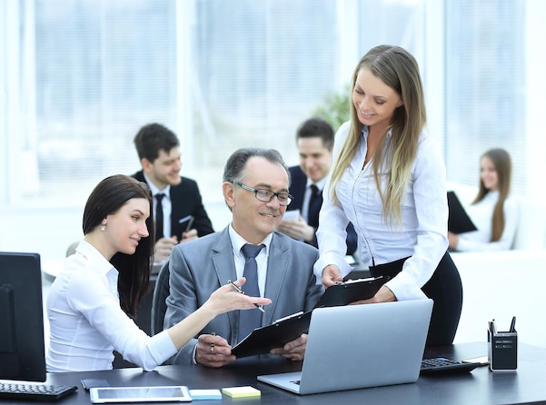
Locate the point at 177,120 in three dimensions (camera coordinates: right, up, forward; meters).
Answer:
(-0.88, 0.76, 13.44)

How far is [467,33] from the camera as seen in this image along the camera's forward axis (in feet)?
40.1

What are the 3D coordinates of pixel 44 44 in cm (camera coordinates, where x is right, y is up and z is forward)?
(-200, 138, 1280)

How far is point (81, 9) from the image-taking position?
12.8 metres

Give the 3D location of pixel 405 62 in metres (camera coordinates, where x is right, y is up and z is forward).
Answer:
(0.43, 0.46, 4.76)

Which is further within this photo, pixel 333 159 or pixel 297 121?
pixel 297 121

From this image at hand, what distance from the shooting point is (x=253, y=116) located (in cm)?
1375

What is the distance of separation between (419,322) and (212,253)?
109cm

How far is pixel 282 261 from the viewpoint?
4.93 meters

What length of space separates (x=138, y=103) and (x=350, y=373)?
31.5 feet

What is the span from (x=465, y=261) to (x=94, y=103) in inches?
211

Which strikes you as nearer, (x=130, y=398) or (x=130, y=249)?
(x=130, y=398)

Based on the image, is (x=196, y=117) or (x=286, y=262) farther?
(x=196, y=117)

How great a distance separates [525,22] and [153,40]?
370 cm

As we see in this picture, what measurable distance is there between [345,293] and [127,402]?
893 millimetres

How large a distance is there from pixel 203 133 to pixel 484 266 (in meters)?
5.36

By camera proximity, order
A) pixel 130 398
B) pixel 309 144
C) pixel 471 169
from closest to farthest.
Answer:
pixel 130 398 → pixel 309 144 → pixel 471 169

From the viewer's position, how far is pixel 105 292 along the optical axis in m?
4.43

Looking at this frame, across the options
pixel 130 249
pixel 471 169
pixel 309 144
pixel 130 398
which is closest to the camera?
pixel 130 398

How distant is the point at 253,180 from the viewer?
4880 mm

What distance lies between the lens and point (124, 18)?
42.6ft

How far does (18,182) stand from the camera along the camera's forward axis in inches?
507

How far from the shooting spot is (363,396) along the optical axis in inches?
149
